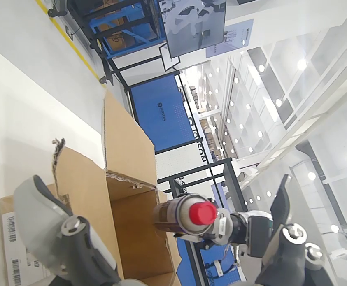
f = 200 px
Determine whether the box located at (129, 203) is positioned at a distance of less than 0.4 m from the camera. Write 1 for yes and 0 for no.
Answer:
0
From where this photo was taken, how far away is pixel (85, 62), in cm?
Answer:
251 cm.
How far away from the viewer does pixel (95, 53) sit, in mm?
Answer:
Around 2939 mm.
